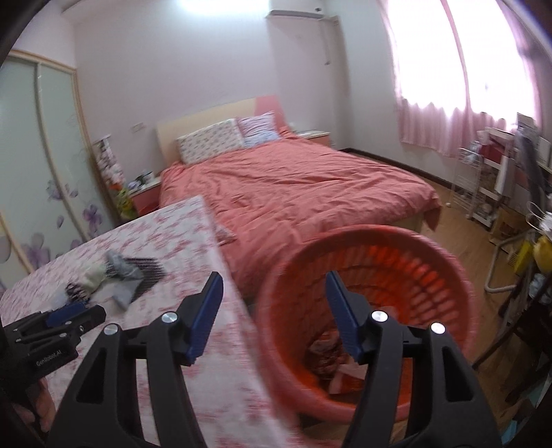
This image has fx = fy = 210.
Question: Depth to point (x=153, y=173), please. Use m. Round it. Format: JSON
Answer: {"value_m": 2.07}

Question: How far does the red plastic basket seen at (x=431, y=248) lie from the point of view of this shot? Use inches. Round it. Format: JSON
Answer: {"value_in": 10}

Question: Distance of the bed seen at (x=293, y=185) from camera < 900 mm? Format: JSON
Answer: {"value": false}

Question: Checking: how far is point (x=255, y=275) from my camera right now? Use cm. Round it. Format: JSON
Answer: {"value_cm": 68}

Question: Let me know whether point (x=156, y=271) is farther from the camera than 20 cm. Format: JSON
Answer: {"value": true}

